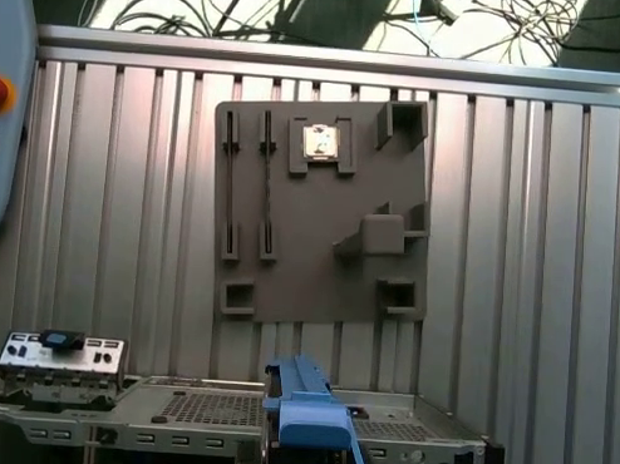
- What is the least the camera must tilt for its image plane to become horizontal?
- 9 degrees
